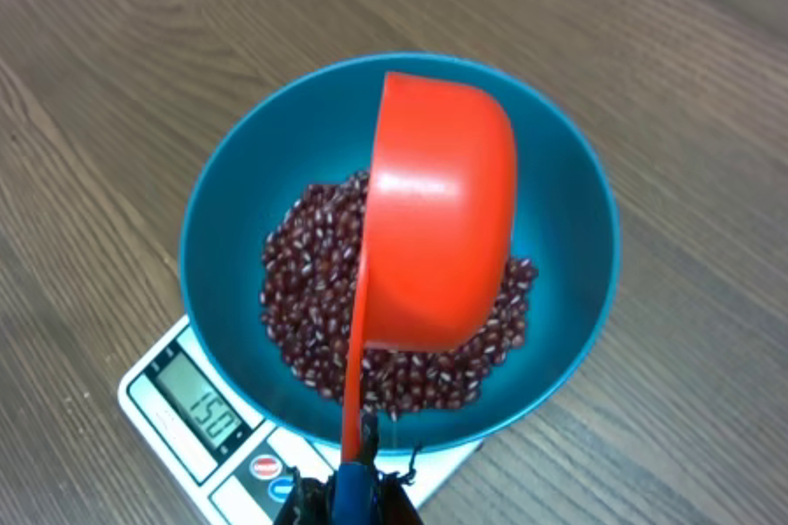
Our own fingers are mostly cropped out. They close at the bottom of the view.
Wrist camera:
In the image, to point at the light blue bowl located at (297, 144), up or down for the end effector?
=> up
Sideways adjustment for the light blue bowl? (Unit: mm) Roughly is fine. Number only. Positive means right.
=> -33
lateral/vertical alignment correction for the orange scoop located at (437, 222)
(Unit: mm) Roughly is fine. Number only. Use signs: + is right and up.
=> 16, 35
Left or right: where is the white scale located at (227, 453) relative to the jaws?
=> left
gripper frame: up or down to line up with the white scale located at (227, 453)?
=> down
